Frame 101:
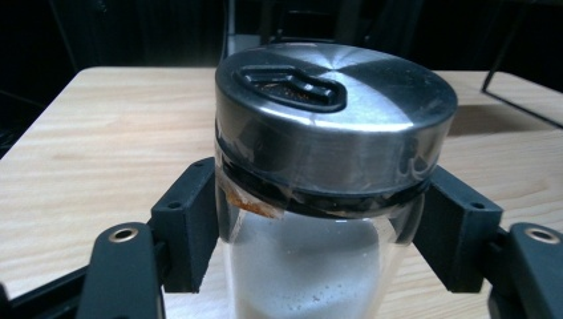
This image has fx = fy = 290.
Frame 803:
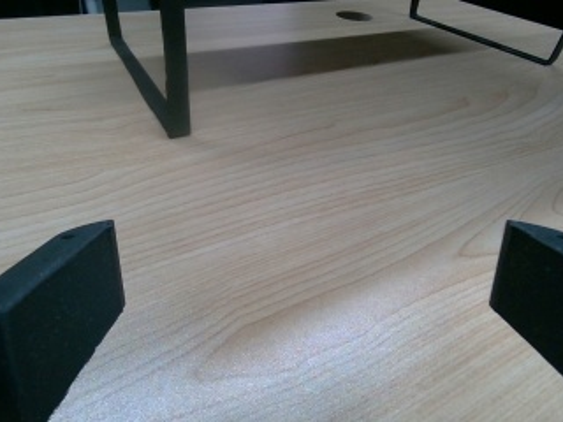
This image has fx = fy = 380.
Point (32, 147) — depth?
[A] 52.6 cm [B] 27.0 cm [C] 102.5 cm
B
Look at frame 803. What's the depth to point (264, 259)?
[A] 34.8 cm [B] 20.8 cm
B
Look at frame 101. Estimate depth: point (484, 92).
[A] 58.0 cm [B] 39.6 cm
A
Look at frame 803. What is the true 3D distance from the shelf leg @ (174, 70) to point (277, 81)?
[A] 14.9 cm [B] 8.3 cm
A
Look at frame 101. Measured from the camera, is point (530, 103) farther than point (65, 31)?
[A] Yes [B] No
B
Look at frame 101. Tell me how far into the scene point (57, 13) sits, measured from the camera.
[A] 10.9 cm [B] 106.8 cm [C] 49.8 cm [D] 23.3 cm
B
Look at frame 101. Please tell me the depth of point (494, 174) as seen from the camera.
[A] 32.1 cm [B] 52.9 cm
A
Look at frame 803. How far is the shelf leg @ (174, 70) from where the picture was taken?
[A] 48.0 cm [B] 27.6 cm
B
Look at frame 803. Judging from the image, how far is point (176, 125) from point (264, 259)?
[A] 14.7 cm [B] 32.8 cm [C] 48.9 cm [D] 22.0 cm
A
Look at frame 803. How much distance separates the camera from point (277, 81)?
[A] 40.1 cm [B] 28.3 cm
A
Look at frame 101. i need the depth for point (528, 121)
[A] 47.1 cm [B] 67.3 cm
A
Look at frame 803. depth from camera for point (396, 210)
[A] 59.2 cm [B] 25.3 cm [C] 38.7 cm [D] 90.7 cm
B
